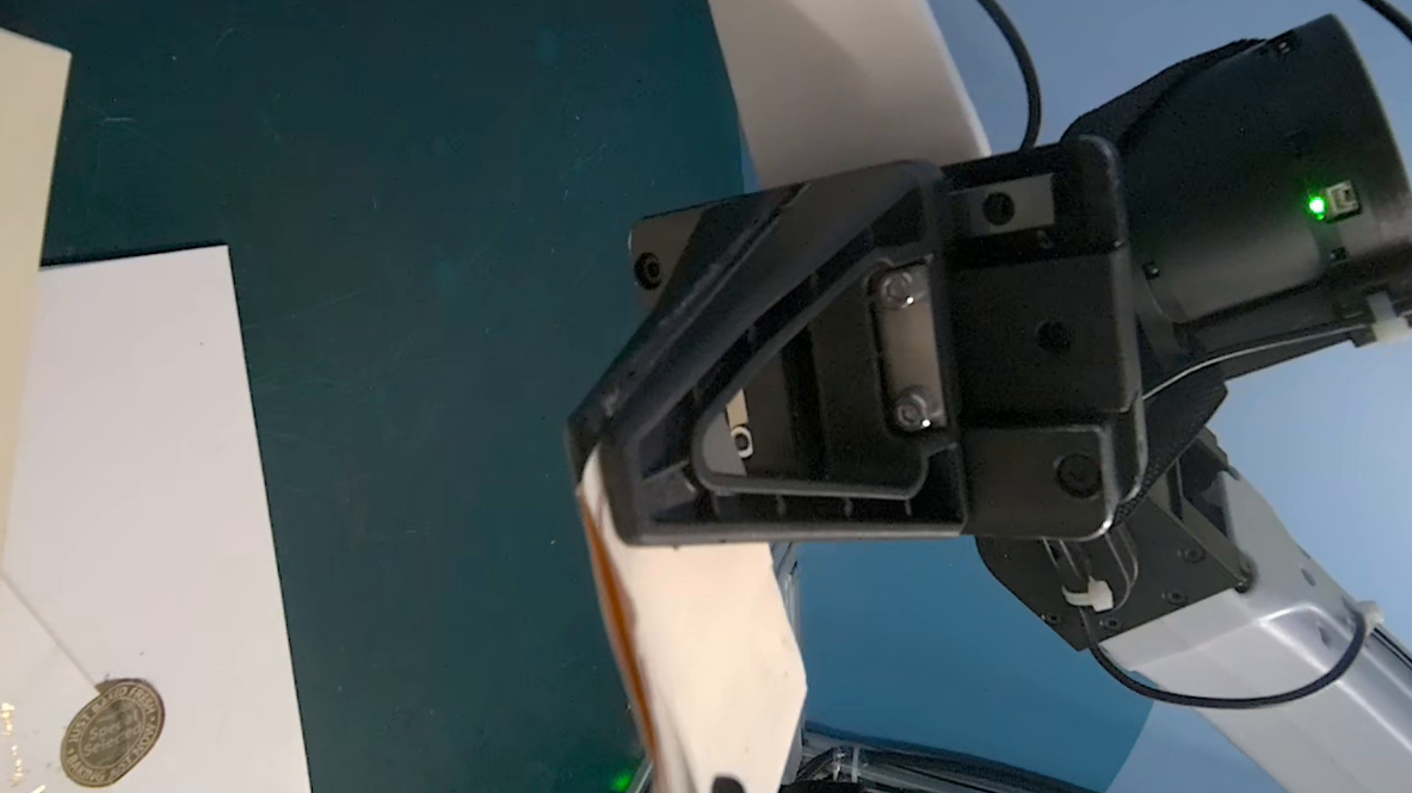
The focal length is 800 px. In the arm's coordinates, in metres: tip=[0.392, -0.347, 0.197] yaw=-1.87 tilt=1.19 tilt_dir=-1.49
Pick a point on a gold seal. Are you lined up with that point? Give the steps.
Gold seal: pixel (112, 732)
Spot straight below the gripper: (662, 775)
Error right in the picture: about 0.036 m, ignoring height (the point only appears left of the landing spot because of the viewpoint)
Error up in the picture: about -0.058 m, ignoring height (the point only appears above the landing spot because of the viewpoint)
Picture right, in the arm's axes = (cos(yaw), sin(yaw)) = (cos(-1.87), sin(-1.87)) = (-0.295, -0.956)
Picture up, in the arm's axes = (-sin(yaw), cos(yaw)) = (0.956, -0.295)
Move = error right * picture right + error up * picture up = 0.036 * (-0.295, -0.956) + (-0.058) * (0.956, -0.295) = (-0.066, -0.017) m
Target = tip + move = (0.392, -0.347) + (-0.066, -0.017) = (0.326, -0.364) m
Distance to move = sqrt((-0.066)^2 + (-0.017)^2) = 0.068 m
Lined up (within 0.02 m)? 0.068 >= 0.02, so no
